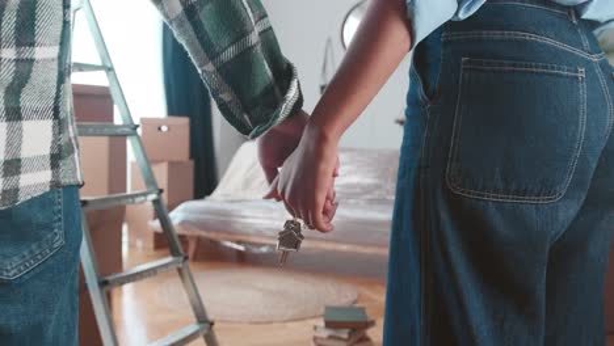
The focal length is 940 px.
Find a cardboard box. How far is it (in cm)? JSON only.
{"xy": [171, 195], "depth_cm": 497.9}
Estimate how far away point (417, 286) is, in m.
1.680
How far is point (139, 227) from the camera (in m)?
4.932
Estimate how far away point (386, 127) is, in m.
5.297
